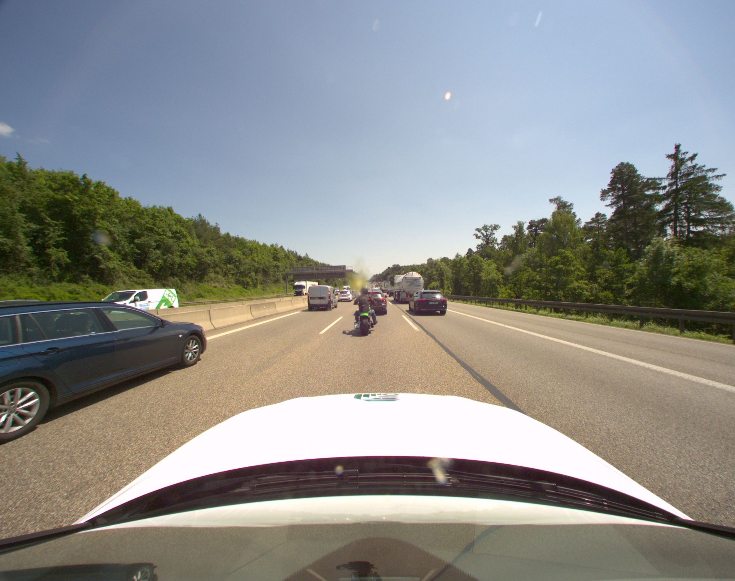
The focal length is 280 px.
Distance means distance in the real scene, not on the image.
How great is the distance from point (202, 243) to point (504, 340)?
62696 mm

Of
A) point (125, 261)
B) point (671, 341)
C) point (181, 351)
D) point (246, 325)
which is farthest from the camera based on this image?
point (125, 261)

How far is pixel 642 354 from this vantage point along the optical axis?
6.09 metres

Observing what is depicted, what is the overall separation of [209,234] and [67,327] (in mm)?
69648

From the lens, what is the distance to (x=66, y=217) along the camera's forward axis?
33170 mm

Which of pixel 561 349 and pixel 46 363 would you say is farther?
pixel 561 349

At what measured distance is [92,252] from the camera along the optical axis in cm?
3440

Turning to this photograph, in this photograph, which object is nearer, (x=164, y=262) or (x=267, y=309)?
(x=267, y=309)

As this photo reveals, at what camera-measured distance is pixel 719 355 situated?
5.84 meters

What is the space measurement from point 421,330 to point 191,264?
52350 mm

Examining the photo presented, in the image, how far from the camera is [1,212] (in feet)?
88.2

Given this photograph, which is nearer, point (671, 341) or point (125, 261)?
point (671, 341)

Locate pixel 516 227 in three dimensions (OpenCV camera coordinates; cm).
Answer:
(2941, -1248, 5632)

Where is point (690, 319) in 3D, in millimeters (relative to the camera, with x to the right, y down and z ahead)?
(9676, 902, 8387)

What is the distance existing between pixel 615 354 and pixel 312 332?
8563 millimetres

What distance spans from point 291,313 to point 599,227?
68675 mm

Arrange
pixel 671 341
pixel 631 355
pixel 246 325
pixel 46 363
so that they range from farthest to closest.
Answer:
pixel 246 325 → pixel 671 341 → pixel 631 355 → pixel 46 363

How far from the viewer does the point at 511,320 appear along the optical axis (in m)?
12.8

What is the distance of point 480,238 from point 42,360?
82410 millimetres

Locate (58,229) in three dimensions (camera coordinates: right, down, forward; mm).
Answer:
(-34801, -6532, 30433)

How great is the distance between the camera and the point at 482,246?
76107mm

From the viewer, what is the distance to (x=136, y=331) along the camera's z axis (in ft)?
14.6

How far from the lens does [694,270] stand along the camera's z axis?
29622 mm
